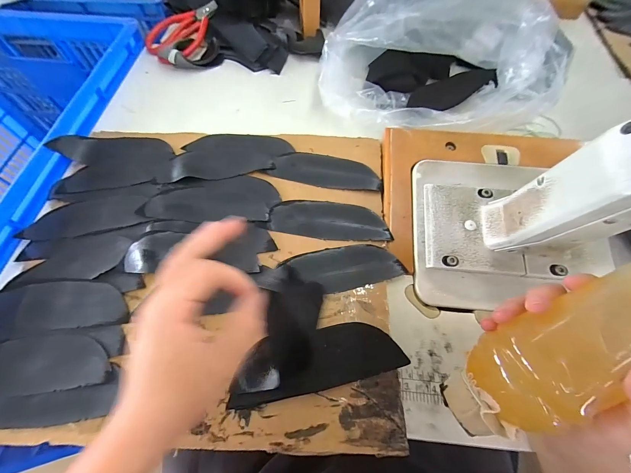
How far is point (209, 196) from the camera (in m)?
0.337
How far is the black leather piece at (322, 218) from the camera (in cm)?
33.1
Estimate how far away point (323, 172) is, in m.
0.362
